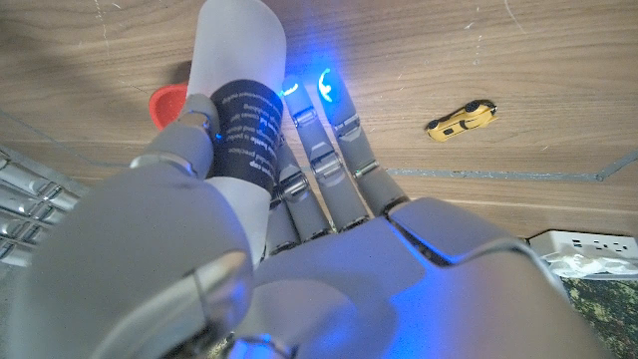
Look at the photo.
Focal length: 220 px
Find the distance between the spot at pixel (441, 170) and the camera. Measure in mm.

365

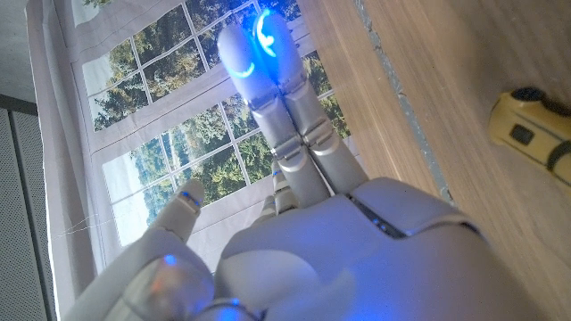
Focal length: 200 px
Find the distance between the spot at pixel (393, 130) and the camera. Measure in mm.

274

